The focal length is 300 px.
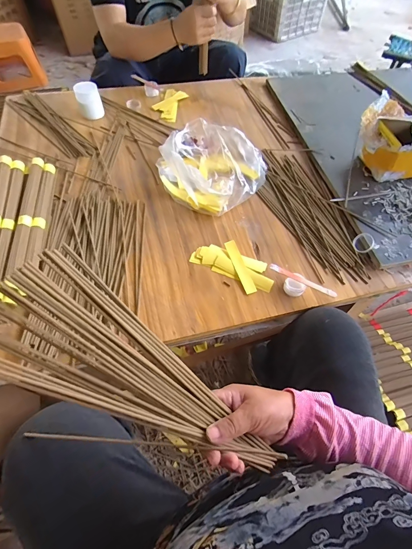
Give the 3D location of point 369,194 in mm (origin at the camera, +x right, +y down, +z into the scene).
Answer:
(352, -171, 622)

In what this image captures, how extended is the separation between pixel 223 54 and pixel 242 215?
2.221 ft

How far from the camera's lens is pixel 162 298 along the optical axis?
517mm

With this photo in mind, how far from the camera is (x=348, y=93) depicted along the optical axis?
2.774ft

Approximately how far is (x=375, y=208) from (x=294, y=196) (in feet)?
0.552

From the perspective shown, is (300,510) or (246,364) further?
(246,364)

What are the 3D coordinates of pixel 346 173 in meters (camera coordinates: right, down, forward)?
(0.321, -0.229, 0.662)

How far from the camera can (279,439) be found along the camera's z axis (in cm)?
33.2

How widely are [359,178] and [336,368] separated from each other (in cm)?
44.2

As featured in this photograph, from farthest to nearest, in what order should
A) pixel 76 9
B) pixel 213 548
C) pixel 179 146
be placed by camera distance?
pixel 76 9 > pixel 179 146 > pixel 213 548

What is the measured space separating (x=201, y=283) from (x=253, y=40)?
2261mm

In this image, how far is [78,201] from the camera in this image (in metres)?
0.623

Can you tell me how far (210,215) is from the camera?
2.020ft

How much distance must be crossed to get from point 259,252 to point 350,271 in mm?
173

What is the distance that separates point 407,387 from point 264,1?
2383 mm

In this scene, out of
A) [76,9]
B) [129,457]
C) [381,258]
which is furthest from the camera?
[76,9]

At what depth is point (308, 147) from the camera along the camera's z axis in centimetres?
72.0

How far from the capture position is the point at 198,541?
238mm

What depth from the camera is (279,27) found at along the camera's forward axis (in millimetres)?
1907

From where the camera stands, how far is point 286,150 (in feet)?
2.383

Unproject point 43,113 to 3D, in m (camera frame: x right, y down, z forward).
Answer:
(-0.399, -0.397, 0.779)

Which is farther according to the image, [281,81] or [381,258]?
[281,81]

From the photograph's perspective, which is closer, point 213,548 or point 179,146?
point 213,548
